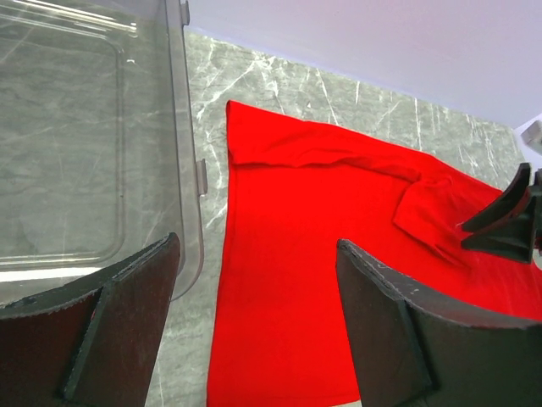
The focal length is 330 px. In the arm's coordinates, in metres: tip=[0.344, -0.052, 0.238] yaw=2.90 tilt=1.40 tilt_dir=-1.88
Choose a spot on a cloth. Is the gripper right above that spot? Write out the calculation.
Cloth: at (313, 184)
Spot straight below the gripper: (173, 322)
Error right in the picture ≈ 0.165 m
Error up in the picture ≈ 0.200 m
Picture right, in the arm's axes = (cos(yaw), sin(yaw)) = (cos(2.90), sin(2.90)) = (-0.971, 0.239)
Picture up, in the arm's axes = (-sin(yaw), cos(yaw)) = (-0.239, -0.971)
Move = error right · picture right + error up · picture up = 0.165 · (-0.971, 0.239) + 0.200 · (-0.239, -0.971) = (-0.208, -0.155) m
Target = tip + move = (0.344, -0.052) + (-0.208, -0.155) = (0.136, -0.207) m
Length of the move = √((-0.208)² + (-0.155)²) = 0.259 m
Lined up (within 0.02 m)? 0.259 ≥ 0.02, so no
